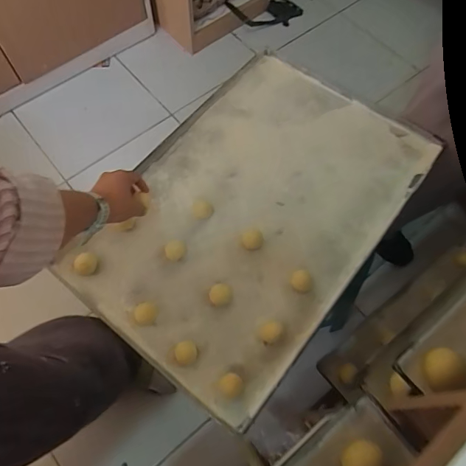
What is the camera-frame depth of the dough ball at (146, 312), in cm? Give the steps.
Edge pixels: (132, 313), (157, 313)
Actual span across the view ≈ 3.9 cm
Span in the image = 157 − 132 = 25 px
Focal length ≈ 410 px
Distance from the camera = focal length × actual span ÷ span in the image = 410 × 3.9 ÷ 25 = 64.0 cm
